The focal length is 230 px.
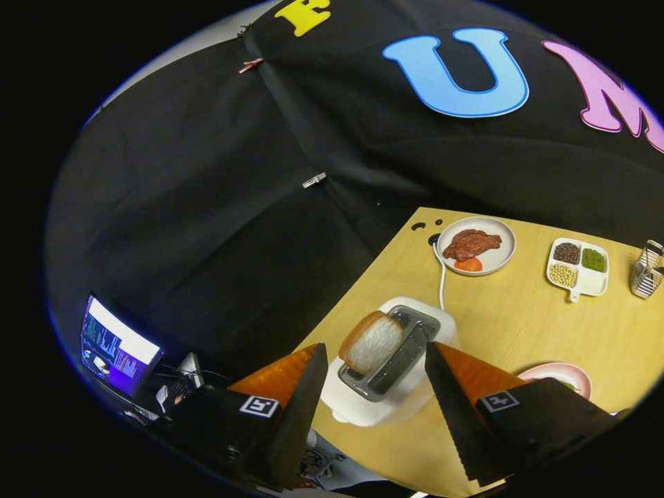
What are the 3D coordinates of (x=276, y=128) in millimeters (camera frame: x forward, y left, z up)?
(705, 227, 497)

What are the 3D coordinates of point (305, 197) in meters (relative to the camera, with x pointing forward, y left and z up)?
(0.850, 0.108, 0.225)

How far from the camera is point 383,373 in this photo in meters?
0.233

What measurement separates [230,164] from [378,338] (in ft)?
2.345

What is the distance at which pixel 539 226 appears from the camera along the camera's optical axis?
0.416 metres

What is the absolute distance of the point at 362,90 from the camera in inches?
19.56

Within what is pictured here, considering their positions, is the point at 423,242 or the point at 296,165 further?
the point at 296,165

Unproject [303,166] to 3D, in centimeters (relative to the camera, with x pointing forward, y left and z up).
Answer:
(81.1, 12.1, 35.8)

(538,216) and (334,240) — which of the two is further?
(334,240)

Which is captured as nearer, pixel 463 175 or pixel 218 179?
pixel 463 175

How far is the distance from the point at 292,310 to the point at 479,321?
27.54 inches

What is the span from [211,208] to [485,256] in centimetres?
79.8

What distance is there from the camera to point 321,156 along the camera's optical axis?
0.797 metres

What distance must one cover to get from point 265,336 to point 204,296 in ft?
1.017

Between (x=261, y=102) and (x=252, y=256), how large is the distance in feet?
2.115

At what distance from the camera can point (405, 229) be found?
0.711m

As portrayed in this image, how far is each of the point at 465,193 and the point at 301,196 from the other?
0.577m

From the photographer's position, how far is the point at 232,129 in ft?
1.995

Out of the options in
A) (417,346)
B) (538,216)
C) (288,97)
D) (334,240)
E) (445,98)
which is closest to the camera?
(417,346)

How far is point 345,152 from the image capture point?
29.76 inches

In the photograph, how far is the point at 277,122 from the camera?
2.290 feet

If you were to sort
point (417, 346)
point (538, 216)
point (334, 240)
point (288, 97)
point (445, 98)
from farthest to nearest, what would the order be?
1. point (334, 240)
2. point (288, 97)
3. point (538, 216)
4. point (445, 98)
5. point (417, 346)

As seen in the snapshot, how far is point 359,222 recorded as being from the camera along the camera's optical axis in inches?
39.13
